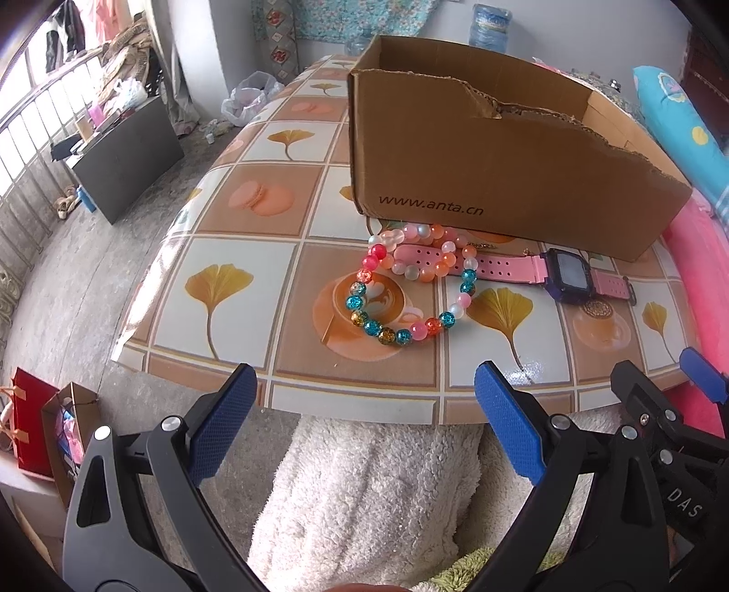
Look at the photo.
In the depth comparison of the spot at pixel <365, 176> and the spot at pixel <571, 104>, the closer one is the spot at pixel <365, 176>.
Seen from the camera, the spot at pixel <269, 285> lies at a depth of 177 millimeters.
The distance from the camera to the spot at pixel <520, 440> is 67 millimeters.
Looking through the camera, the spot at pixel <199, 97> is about 1168 millimeters away.
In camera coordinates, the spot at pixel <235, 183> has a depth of 231 millimeters.
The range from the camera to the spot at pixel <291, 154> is 257 millimeters.
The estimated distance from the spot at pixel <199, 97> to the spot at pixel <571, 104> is 1835 millimeters.
